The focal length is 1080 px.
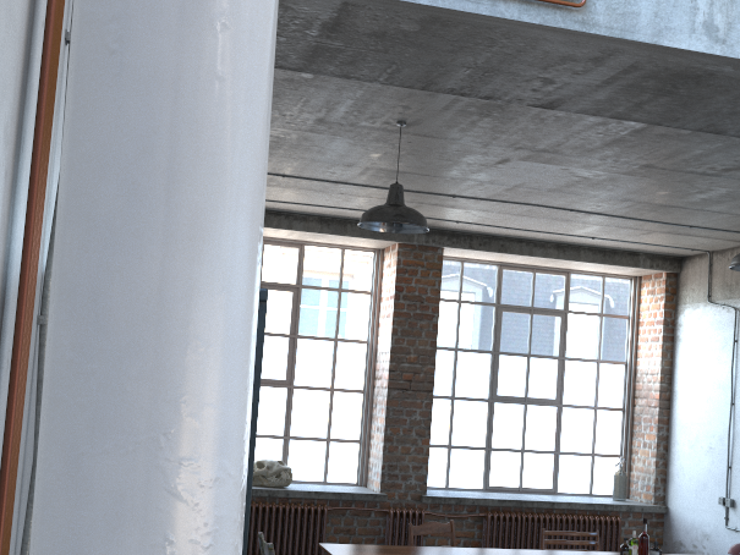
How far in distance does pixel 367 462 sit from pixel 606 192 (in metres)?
4.96

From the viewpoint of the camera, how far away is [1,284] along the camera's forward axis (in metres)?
1.79

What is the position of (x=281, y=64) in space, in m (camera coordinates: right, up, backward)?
(-0.39, 0.94, -4.86)

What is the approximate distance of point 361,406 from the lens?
13730 millimetres

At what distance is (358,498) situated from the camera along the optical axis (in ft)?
39.7

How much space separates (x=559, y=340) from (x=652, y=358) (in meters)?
1.18

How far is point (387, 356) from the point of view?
12543mm

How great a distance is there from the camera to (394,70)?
15.7 ft

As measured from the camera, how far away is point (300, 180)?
10.2 meters

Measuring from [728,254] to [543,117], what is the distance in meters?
5.85

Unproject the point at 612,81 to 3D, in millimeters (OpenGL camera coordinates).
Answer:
(1052, 852, -4683)

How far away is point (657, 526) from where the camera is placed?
13.0 meters

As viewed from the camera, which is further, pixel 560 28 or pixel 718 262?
pixel 718 262

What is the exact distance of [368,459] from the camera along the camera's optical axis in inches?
509

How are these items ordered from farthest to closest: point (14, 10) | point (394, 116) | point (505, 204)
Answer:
1. point (505, 204)
2. point (394, 116)
3. point (14, 10)

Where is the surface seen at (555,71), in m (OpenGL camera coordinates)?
(0.79, 0.88, -4.62)

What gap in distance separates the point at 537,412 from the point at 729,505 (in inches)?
110

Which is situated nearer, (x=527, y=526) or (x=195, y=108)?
(x=195, y=108)

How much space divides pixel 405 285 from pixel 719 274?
3.64 metres

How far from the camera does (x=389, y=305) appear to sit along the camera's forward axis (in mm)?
12666

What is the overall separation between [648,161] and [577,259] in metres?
4.75

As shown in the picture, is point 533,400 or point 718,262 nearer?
point 718,262

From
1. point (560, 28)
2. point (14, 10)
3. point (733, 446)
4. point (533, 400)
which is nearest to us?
point (14, 10)
